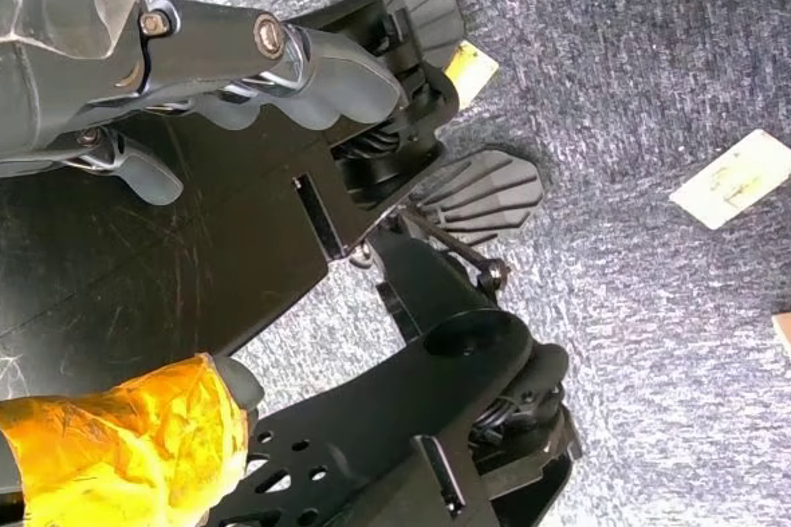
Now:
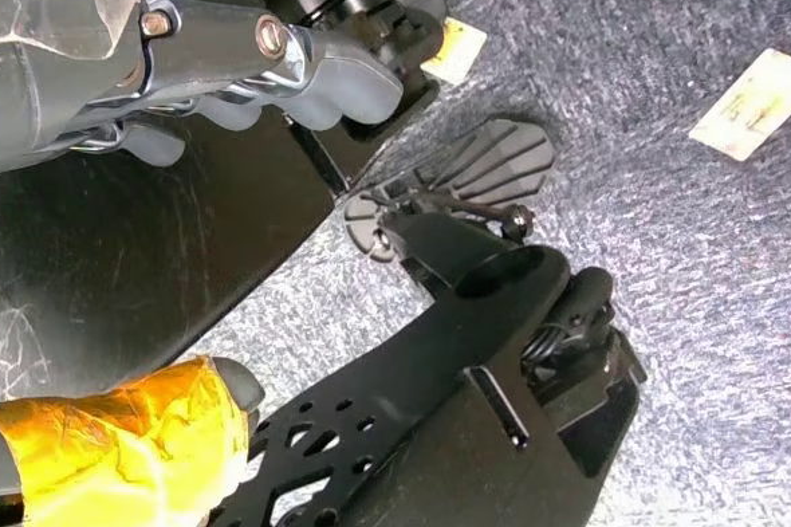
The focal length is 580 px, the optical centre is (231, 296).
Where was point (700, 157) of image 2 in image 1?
[676, 219]
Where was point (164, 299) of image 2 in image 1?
[154, 358]
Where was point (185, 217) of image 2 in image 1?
[185, 279]
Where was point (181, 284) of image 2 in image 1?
[172, 344]
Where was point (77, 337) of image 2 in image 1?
[66, 388]
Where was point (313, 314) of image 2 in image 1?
hidden
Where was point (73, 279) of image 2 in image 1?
[68, 333]
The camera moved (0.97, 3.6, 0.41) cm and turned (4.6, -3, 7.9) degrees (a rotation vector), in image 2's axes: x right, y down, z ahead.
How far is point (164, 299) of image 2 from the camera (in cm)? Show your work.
Match in image 1: (154, 358)
Lens distortion: small
Without the rotation = (154, 358) rotated by (-4.6, 3, -7.9) degrees = (196, 413)
Parallax in y = 413 - 299 = 114 px
Pixels from centre = 413 - 296 = 117 px
Depth = (focal length * move down - pixels from centre * move ahead) / parallax = (580 * 3.6 - 117 * 0.41) / 114 = (2088 - 47.97) / 114 = 2040.03 / 114 = 17.9 cm
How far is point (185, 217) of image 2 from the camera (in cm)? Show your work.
Match in image 1: (185, 279)
Lens distortion: small
Without the rotation = (185, 279) rotated by (-4.6, 3, -7.9) degrees = (217, 330)
Parallax in y = 330 - 217 = 113 px
Pixels from centre = 330 - 296 = 34 px
Depth = (focal length * move down - pixels from centre * move ahead) / parallax = (580 * 3.6 - 34 * 0.41) / 113 = (2088 - 13.94) / 113 = 2074.06 / 113 = 18.4 cm
